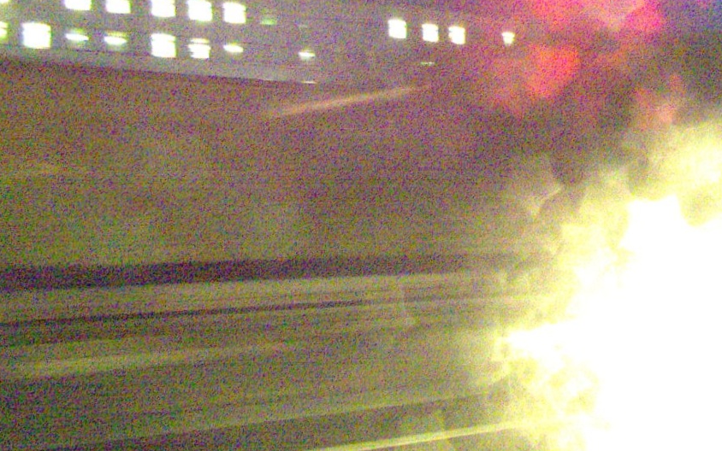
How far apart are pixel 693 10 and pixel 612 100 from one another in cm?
137

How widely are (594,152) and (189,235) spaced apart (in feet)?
12.3

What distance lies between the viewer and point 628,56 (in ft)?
26.1

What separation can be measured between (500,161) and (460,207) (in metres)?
0.56

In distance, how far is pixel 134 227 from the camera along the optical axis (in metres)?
6.61

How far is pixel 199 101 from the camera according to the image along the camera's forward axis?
6.67 m

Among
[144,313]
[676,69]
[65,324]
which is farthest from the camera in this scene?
[676,69]

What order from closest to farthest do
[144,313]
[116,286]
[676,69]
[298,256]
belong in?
[144,313], [116,286], [298,256], [676,69]

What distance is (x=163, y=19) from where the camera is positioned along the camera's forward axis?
3202 inches

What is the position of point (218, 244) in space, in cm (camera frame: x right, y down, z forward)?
(-105, 14, 680)

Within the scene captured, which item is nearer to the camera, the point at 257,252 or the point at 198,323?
the point at 198,323

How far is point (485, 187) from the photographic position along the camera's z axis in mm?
7545

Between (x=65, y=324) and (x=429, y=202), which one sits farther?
(x=429, y=202)

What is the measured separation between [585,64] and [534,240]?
1.77m

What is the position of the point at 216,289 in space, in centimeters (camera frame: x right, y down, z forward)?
(-90, 40, 576)

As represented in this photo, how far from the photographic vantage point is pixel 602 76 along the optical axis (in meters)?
7.97

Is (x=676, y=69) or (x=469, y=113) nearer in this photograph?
(x=469, y=113)

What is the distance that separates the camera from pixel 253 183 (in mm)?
6862

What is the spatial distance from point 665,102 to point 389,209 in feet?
10.4

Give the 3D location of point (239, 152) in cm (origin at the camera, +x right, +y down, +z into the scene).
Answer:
(-91, -55, 682)

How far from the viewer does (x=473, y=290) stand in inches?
260

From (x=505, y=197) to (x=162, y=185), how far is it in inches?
115

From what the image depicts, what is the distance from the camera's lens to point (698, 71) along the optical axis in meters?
8.31
